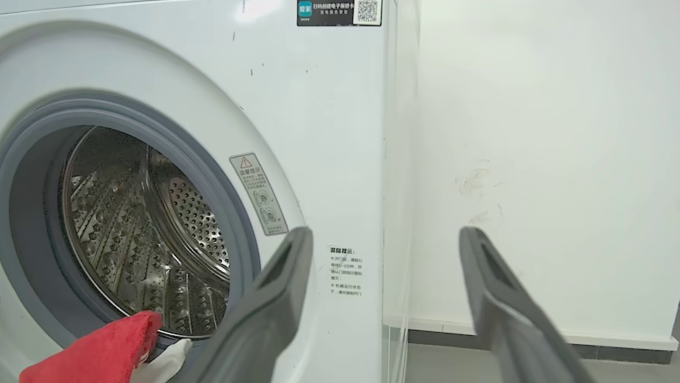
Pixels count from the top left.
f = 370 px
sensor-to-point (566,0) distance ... 77.6 cm
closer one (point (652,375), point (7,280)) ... point (7,280)
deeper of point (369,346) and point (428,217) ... point (428,217)
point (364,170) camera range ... 31.6 cm
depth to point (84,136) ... 50.5 cm
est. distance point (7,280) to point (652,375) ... 128.8 cm
